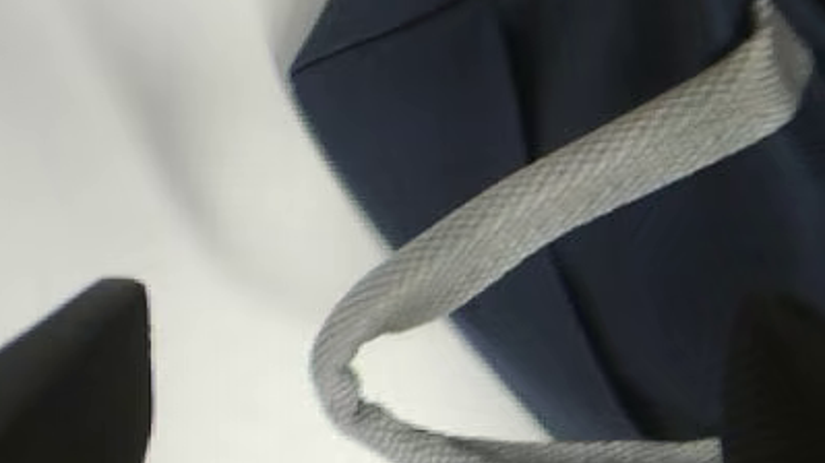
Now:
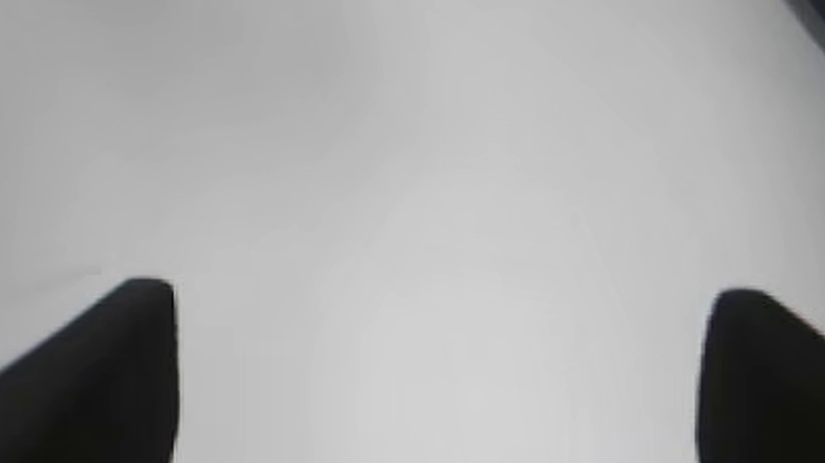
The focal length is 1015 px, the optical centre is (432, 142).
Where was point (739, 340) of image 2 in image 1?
on the gripper
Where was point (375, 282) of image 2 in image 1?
out of view
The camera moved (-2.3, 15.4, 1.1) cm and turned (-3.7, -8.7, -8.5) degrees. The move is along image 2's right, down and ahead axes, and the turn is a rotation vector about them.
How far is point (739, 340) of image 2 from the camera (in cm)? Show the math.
In image 1: it moves with the camera, so can't triangulate
Depth ≈ 10.8 cm
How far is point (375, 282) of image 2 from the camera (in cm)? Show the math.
In image 1: out of view, so can't triangulate
Depth ≈ 37.1 cm
